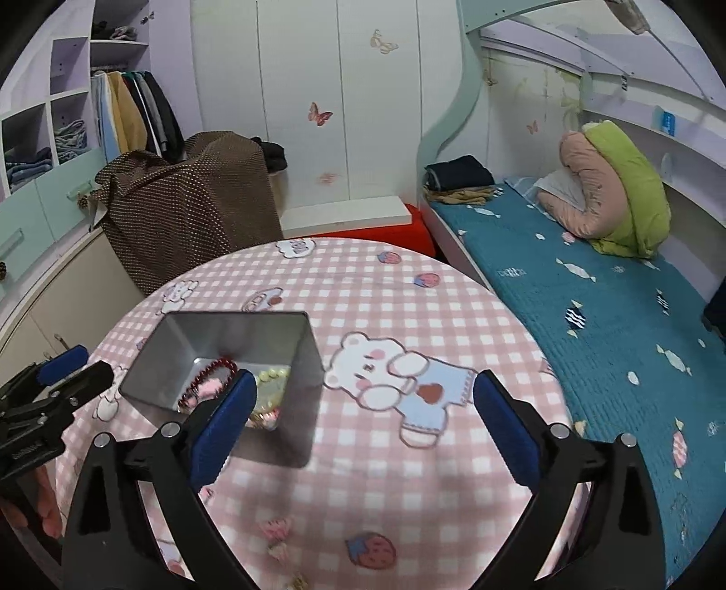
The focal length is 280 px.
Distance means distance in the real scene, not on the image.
1. distance from point (307,79) to point (181,388)? Answer in a sentence.
They're about 140.3cm apart.
2. distance from point (338,192) to point (229,337)? Answer in a sentence.
They're about 135.0cm apart.
3. distance from point (425,80) to point (271,147)? Answer in a sentence.
They're about 83.3cm apart.
4. Report the depth value at point (181,388). Answer in a sentence.
The camera is 21.8cm from point (181,388).
5. Checking: how far is point (307,79) from my camera right now? Tell me briefly.
About 103.9cm from the camera.
6. Estimate the camera's range to point (271,147). Answer in a sentence.
Its depth is about 110.2cm.
7. depth of point (229,337)
Answer in a sentence.
Point (229,337) sits about 22.1cm away.
8. Check which of point (511,193) and point (425,80) is farther from the camera. Answer in a sentence.
Point (511,193) is more distant.
